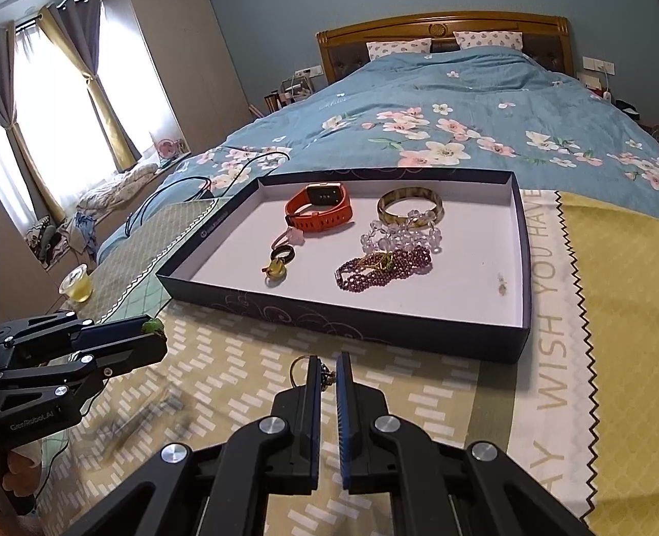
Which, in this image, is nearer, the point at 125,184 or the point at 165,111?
the point at 125,184

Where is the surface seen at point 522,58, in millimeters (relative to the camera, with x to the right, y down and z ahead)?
(1082, -1199, 1220)

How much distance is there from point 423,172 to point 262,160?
72.1cm

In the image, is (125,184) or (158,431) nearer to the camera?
(158,431)

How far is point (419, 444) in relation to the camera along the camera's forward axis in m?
0.069

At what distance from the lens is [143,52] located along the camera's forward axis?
1.716 metres

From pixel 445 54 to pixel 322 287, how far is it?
75.41 inches

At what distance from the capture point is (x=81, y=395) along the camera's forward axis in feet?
0.354

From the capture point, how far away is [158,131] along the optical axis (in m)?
2.254

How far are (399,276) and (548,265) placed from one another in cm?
11.9

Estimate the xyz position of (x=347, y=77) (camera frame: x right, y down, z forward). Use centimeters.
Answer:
(11.0, -116.2, 166.5)

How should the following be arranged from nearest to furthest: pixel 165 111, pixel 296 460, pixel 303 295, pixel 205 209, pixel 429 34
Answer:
pixel 296 460, pixel 303 295, pixel 205 209, pixel 429 34, pixel 165 111

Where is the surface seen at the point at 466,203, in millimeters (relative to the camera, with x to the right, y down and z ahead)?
(132, -64, 279)

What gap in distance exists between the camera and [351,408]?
0.085 metres

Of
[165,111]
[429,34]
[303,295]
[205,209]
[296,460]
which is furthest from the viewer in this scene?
[165,111]

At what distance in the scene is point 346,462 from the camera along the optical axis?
69 millimetres

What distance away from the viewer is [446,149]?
21.41 inches

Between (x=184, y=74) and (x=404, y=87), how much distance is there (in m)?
1.988

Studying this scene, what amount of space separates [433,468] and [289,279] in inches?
8.25

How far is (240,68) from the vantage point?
2456mm

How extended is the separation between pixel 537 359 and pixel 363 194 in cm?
24.2

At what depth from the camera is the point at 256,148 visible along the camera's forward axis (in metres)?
1.054

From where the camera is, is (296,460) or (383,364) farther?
(383,364)
